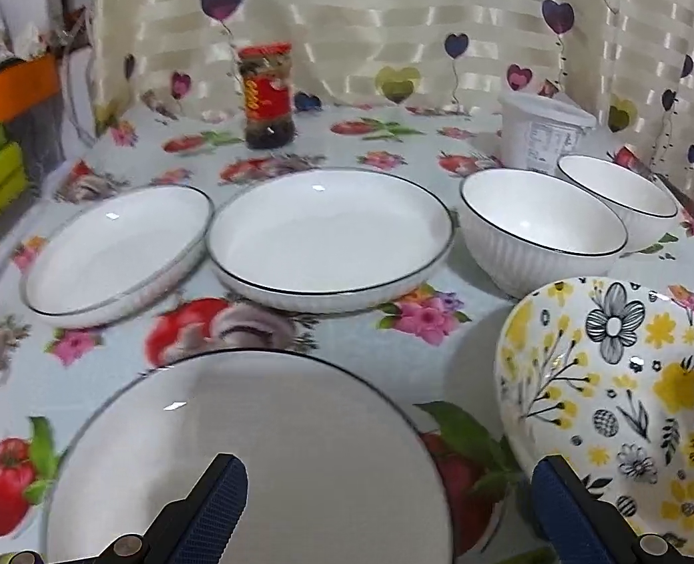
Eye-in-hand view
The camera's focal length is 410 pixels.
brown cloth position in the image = no brown cloth visible
the yellow-and-black floral bowl depth from viewpoint (cm) = 17.9
estimated 3D distance, the surface at <322, 440> to the surface at <217, 303> (cm) = 13.5
pixel of the red-labelled sauce jar = <267, 96>
closer one (the surface at <103, 174>, the surface at <125, 267>) = surface at <125, 267>
